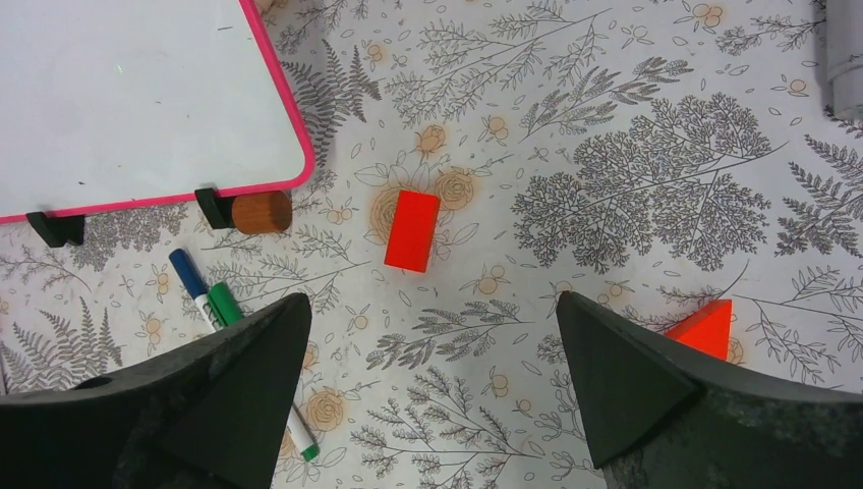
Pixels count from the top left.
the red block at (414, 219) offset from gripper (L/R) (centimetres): left 1.3
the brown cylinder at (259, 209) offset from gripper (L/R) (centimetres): left 11.8
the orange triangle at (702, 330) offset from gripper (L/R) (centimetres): right 14.1
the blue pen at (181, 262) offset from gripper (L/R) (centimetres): left 18.9
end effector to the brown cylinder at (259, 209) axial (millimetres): 128
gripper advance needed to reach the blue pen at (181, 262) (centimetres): 12.0
